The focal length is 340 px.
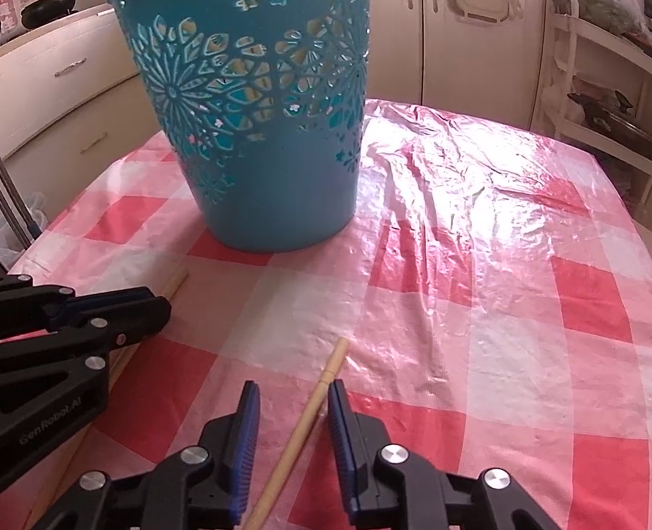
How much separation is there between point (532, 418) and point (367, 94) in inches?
44.27

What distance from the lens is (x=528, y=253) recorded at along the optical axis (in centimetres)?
17.8

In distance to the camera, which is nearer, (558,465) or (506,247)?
(558,465)

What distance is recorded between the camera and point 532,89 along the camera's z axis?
0.789 m

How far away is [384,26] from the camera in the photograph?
834mm

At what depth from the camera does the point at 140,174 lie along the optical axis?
0.274m

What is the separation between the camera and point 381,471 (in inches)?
2.75

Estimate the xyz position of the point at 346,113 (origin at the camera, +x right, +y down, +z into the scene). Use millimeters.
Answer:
(11, -71, 146)

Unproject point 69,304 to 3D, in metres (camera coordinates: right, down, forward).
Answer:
(-0.107, 0.013, 0.111)

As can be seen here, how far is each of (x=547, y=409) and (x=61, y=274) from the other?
0.980 ft

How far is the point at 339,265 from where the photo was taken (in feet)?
0.582

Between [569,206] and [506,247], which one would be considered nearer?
[506,247]

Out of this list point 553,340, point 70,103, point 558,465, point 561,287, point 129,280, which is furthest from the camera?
point 70,103

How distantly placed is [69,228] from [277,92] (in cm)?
22.7

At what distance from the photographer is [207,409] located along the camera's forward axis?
4.77 inches

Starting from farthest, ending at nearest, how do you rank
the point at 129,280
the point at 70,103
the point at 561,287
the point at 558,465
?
the point at 70,103 → the point at 129,280 → the point at 561,287 → the point at 558,465

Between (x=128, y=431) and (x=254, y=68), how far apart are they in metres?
0.155

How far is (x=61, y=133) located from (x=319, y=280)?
1.227m

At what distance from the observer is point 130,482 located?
2.37 inches

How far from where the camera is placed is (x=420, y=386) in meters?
0.125

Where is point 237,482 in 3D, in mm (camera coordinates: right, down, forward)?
(-20, 51, 65)

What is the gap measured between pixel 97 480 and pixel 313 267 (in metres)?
0.141

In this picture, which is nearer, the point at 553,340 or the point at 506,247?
the point at 553,340
